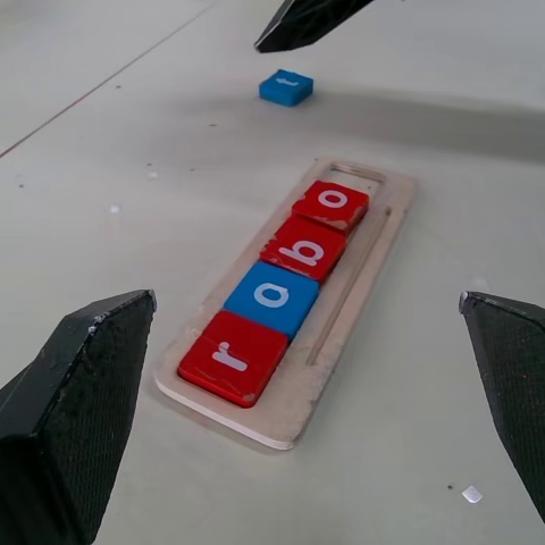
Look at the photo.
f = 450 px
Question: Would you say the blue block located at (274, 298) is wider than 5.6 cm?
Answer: No

